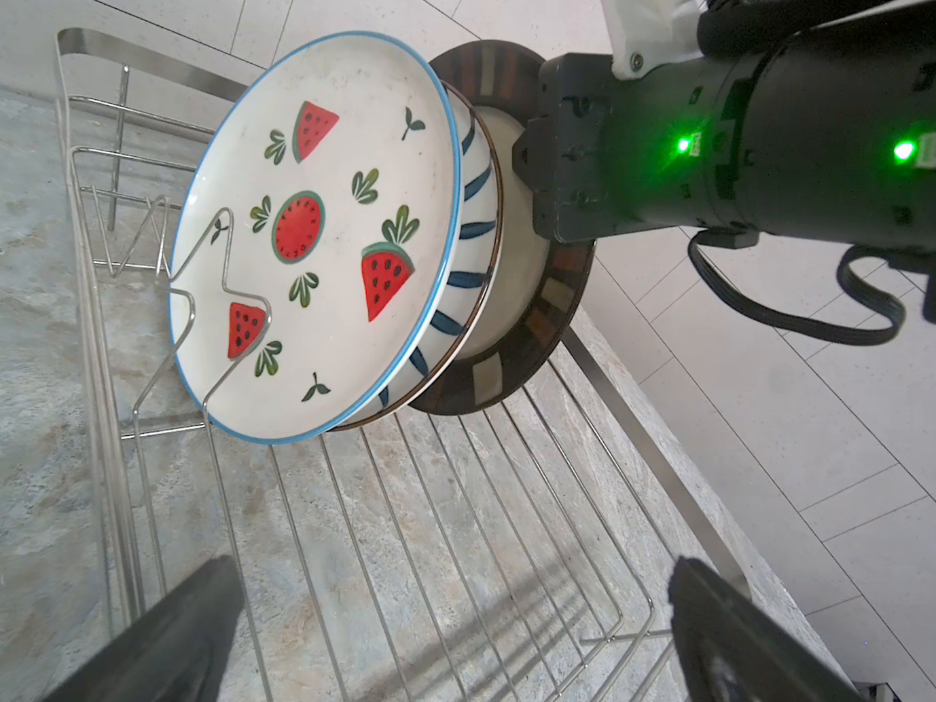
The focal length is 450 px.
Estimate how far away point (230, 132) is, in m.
0.284
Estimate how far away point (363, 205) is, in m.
0.234
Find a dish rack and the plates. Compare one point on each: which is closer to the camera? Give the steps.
Dish rack: pixel (422, 523), depth ≈ 30.9 cm
Plates: pixel (316, 225), depth ≈ 24.8 cm
Depths: 24.8 < 30.9
Closer: plates
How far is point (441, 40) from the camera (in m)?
0.510
